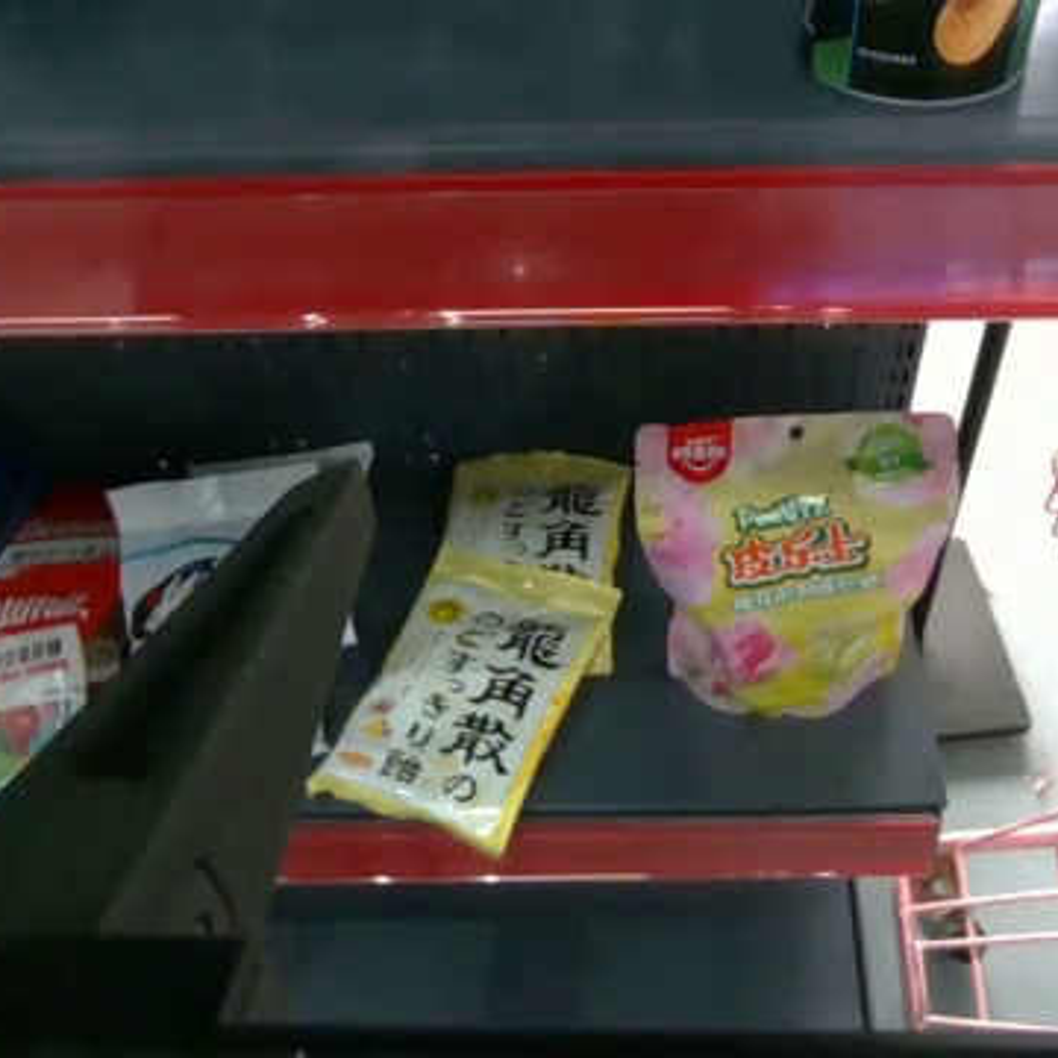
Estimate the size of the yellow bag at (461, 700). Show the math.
True size ~ 18.1 cm
Edge pixels: (407, 814), (525, 568)
Size in pixels = sqrt((525 - 407)**2 + (814 - 568)**2) = 273 px
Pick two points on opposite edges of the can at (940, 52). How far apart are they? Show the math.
True size ~ 5.9 cm
Edge pixels: (806, 52), (1027, 52)
Size in pixels = 1027 - 806 = 221 px
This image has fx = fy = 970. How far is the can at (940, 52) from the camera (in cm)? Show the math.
Distance = focal length * true size / size in pixels = 970 * 5.9 / 221 = 25.9 cm
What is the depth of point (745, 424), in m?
0.513
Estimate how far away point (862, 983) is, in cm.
87.9
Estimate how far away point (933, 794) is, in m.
0.571
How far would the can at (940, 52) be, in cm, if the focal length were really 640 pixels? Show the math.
Distance = focal length * true size / size in pixels = 640 * 5.9 / 221 = 17.1 cm
